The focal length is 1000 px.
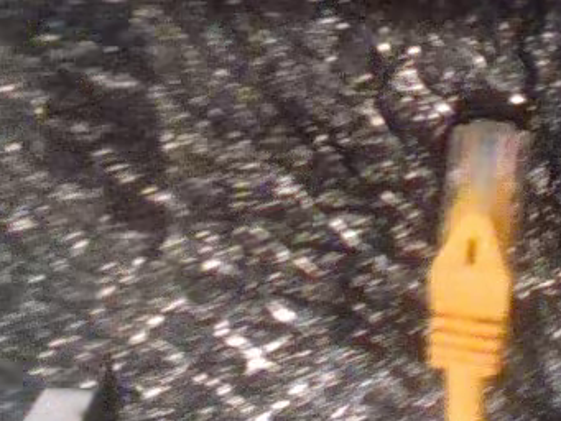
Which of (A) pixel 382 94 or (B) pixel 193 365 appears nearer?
(A) pixel 382 94

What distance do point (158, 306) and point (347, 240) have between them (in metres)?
0.033

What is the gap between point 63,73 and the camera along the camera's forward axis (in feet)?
0.503

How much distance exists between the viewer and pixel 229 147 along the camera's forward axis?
15.7cm

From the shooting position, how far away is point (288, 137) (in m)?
0.156

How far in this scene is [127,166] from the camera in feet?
0.521

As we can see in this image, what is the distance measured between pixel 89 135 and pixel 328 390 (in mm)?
59

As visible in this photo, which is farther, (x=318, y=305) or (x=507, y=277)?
(x=318, y=305)

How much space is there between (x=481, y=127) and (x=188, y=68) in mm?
45

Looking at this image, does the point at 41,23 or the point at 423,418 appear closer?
the point at 41,23

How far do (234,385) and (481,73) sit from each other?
0.223 feet

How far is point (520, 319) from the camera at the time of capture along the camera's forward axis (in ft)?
0.546

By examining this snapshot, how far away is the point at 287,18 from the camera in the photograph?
0.487 feet

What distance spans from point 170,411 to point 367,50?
0.235ft

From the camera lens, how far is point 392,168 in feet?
0.514

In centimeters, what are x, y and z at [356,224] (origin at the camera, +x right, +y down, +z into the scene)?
(1.2, 0.2, 16.1)

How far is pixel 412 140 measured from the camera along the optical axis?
155 mm

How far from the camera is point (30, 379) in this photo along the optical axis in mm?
174

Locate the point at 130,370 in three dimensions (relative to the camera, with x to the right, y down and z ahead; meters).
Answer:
(-0.025, 0.027, 0.173)

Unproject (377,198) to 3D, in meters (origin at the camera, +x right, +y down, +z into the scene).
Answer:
(0.015, -0.002, 0.159)

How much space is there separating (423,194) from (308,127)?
0.070ft
